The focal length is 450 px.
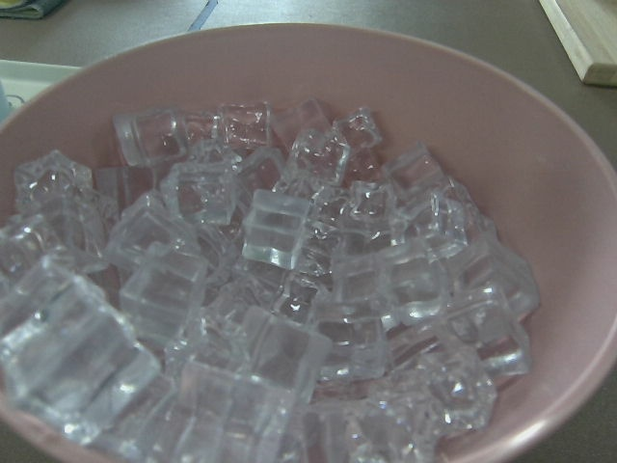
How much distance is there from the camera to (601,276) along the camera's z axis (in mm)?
138

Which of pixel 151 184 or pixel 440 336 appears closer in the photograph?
pixel 440 336

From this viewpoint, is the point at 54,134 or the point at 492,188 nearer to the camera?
the point at 54,134

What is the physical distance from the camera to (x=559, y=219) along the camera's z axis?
6.51 inches

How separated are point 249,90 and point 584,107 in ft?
0.895

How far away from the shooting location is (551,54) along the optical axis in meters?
0.398

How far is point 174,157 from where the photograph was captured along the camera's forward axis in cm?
19.4

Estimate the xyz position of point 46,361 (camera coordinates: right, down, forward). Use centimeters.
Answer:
(-5.7, 2.8, 9.8)

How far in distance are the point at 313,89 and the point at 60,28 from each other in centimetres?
33.1

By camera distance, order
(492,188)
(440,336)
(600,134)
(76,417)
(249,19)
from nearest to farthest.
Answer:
(76,417) → (440,336) → (492,188) → (600,134) → (249,19)

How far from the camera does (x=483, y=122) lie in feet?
0.641

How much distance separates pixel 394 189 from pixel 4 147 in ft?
0.483

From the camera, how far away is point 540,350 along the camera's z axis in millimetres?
139

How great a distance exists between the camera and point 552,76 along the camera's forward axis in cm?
37.1

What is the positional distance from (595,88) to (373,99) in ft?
0.828

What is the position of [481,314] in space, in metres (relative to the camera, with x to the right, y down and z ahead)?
(0.058, 0.027, 0.150)

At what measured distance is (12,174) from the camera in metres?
0.147

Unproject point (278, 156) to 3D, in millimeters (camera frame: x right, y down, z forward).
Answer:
(-14, -36, 210)

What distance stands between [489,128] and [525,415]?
122mm

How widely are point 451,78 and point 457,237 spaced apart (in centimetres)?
7.4

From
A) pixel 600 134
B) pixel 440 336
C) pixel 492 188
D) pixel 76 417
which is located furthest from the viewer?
pixel 600 134

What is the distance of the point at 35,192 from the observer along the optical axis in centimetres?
15.0
